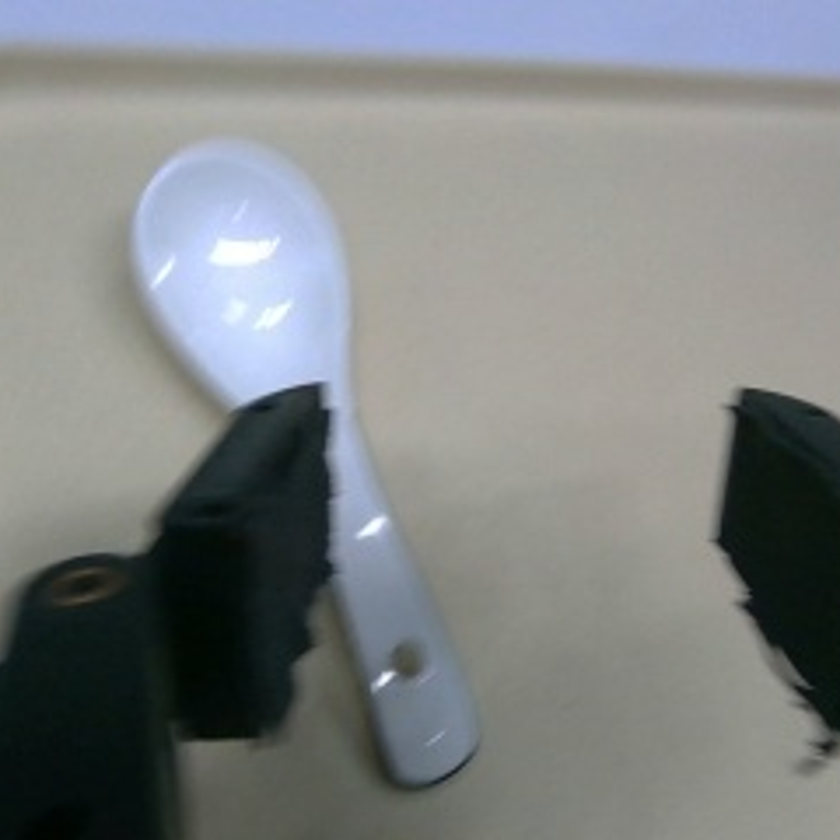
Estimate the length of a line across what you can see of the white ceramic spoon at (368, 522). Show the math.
Physical size ~ 13.5 cm
Opposite edges: (183, 150), (475, 736)
Size in the image = sqrt((475 - 183)**2 + (736 - 150)**2) = 655 px
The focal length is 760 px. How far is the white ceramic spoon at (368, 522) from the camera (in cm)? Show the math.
Depth = focal length * physical size / size in the image = 760 * 13.5 / 655 = 15.7 cm
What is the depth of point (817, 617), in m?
0.082
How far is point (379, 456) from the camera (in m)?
0.166
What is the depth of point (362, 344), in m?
0.181
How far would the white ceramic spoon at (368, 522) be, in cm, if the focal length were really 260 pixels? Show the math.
Depth = focal length * physical size / size in the image = 260 * 13.5 / 655 = 5.4 cm
